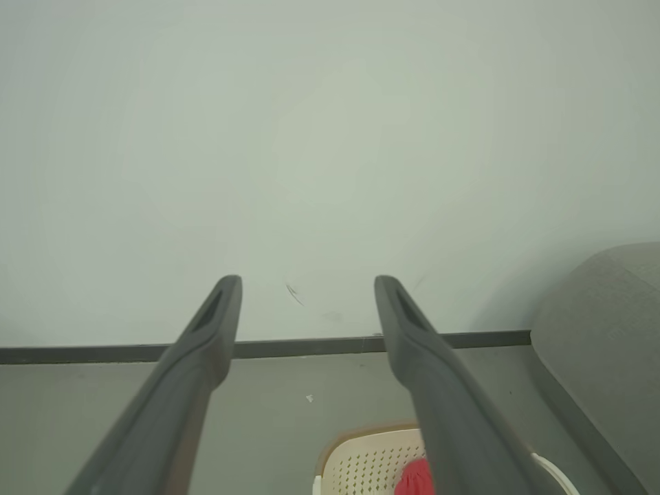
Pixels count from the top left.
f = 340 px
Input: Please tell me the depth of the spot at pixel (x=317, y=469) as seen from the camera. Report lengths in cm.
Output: 39.6
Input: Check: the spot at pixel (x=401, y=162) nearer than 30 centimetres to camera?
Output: no
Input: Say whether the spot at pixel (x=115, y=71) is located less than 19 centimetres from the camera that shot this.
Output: no
